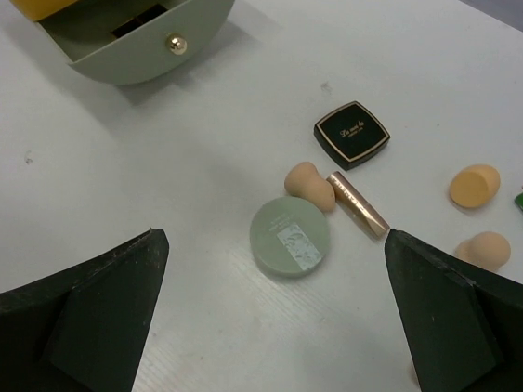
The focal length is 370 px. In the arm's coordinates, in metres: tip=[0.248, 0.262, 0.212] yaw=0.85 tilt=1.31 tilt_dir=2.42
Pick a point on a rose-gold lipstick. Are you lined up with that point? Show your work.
Rose-gold lipstick: at (346, 192)
Spot straight below the gripper: (274, 310)
Error right in the image ≈ 0.072 m
Error up in the image ≈ 0.113 m
Image right, in the arm's axes = (cos(yaw), sin(yaw)) = (cos(0.85), sin(0.85)) = (0.660, 0.751)
Image up, in the arm's axes = (-sin(yaw), cos(yaw)) = (-0.751, 0.660)
Move = error right × image right + error up × image up = 0.072 × (0.660, 0.751) + 0.113 × (-0.751, 0.660) = (-0.037, 0.129) m
New position = tip + move = (0.248, 0.262) + (-0.037, 0.129) = (0.211, 0.391) m
Distance to move = √((-0.037)² + 0.129²) = 0.134 m
Lined up (within 0.02 m)? 0.134 ≥ 0.02, so no
